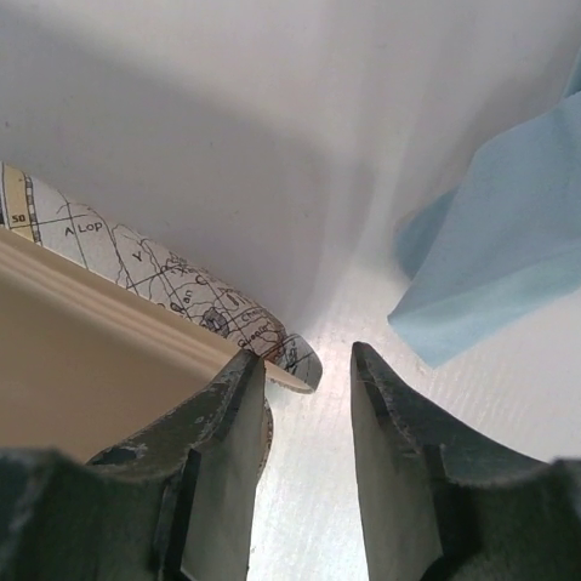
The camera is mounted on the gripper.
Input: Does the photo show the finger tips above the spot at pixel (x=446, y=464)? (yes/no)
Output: Yes.
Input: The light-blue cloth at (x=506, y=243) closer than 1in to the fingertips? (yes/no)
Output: No.
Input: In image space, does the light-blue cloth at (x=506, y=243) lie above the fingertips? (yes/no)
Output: Yes.
